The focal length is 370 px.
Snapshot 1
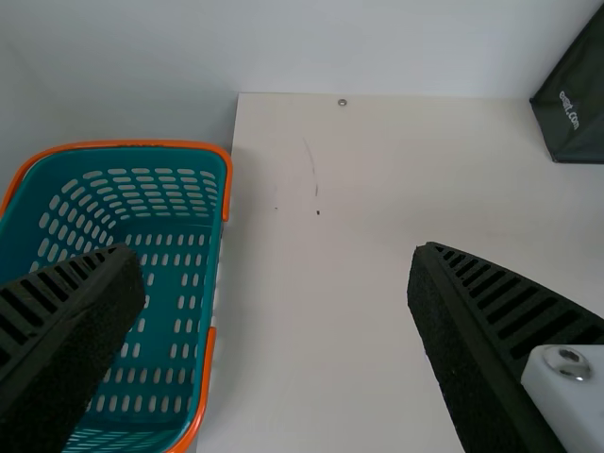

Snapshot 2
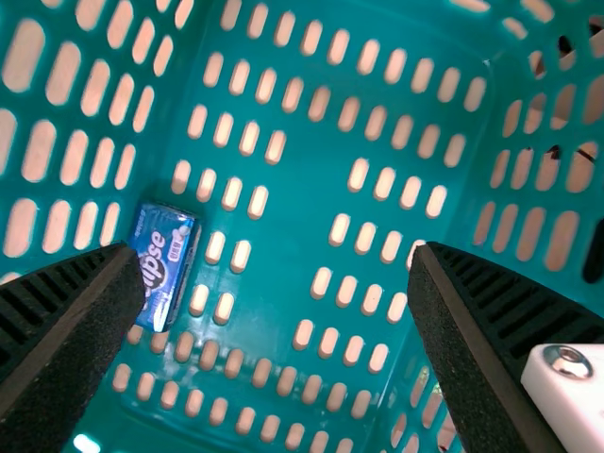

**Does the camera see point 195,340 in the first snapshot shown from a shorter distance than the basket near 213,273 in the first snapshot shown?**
No.

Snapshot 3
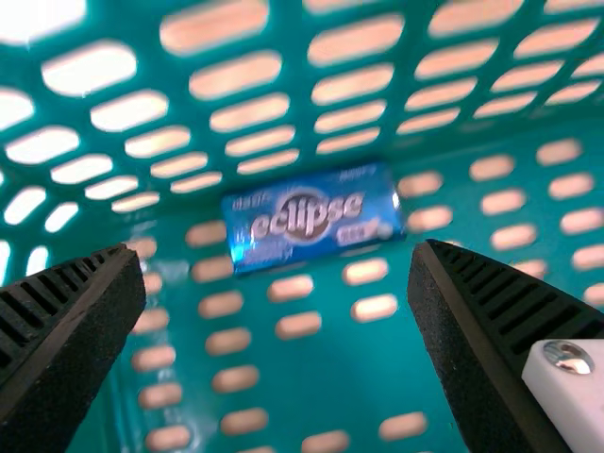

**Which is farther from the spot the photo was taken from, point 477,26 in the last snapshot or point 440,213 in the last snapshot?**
I'd go with point 440,213 in the last snapshot.

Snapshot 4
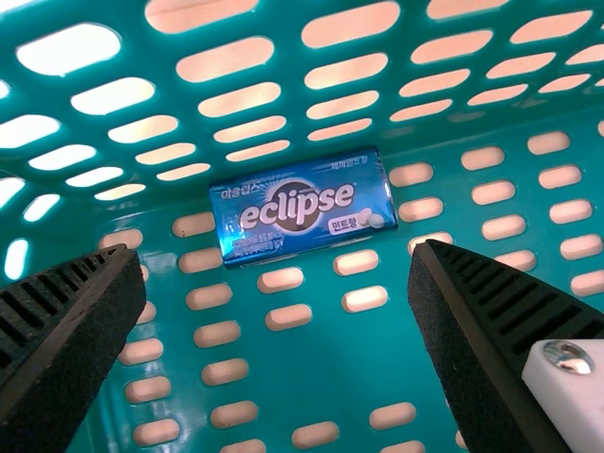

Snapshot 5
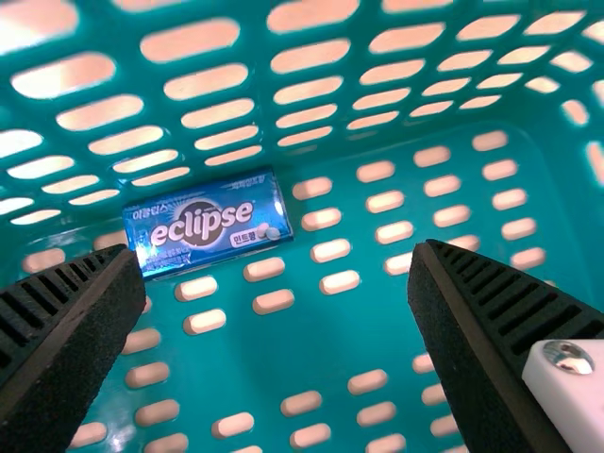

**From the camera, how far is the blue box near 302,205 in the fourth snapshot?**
It's 0.158 m away.

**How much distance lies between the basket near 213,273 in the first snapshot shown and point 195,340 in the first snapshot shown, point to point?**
I'd say 0.212 m.

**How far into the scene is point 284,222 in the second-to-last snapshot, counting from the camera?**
It's about 0.157 m away.

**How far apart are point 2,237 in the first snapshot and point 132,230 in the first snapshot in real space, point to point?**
Roughly 0.232 m.

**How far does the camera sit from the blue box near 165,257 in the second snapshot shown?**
The blue box near 165,257 in the second snapshot shown sits about 0.222 m away.

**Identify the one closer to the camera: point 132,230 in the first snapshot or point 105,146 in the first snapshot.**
Point 105,146 in the first snapshot, by the look of it.

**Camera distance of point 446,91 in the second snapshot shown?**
It's roughly 0.232 m from the lens.

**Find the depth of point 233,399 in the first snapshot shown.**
I'd say 0.395 m.

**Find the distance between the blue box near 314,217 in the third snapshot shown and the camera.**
Depth: 0.161 m.

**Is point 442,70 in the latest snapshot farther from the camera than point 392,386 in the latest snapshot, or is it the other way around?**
The more distant is point 392,386 in the latest snapshot.

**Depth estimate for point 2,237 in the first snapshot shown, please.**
0.409 m, roughly.

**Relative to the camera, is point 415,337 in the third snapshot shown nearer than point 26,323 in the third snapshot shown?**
No.

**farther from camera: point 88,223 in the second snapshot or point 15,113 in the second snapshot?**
Point 88,223 in the second snapshot is the more distant one.

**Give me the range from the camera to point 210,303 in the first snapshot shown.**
Point 210,303 in the first snapshot shown sits about 0.380 m away.

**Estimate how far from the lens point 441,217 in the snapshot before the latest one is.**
Point 441,217 in the snapshot before the latest one sits about 0.180 m away.

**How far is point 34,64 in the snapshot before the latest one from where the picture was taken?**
Approximately 0.084 m.

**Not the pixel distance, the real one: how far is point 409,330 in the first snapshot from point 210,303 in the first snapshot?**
approx 0.232 m

